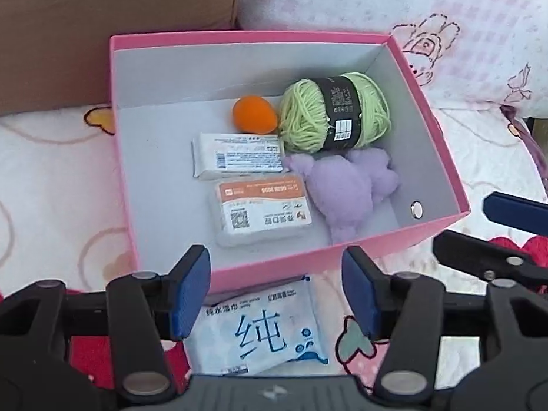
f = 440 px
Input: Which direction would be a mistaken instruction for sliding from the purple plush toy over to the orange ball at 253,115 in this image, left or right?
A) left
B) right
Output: B
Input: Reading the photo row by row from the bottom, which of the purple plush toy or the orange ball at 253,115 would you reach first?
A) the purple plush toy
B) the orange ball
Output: A
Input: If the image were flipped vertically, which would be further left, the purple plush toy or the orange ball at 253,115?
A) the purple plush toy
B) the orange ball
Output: B
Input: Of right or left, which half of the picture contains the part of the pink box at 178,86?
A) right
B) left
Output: B
